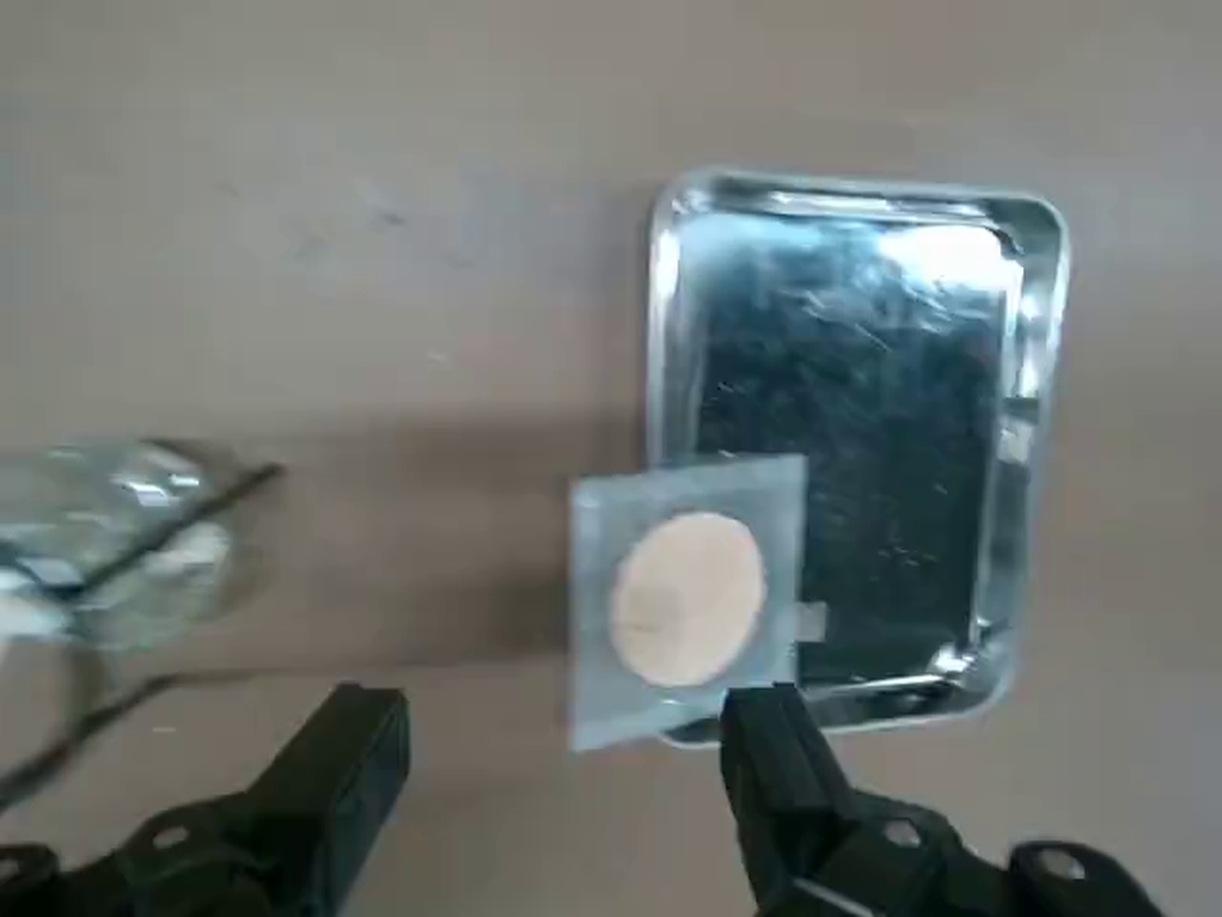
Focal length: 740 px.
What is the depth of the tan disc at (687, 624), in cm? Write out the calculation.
Actual size ≈ 8.3 cm
Opposite edges: (687, 514), (687, 686)
Size in the image = 686 − 514 = 172 px
Depth = focal length × actual size / size in the image = 740 × 8.3 / 172 = 35.7 cm
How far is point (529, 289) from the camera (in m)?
0.316
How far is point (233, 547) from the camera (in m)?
0.308
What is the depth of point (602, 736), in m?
0.329
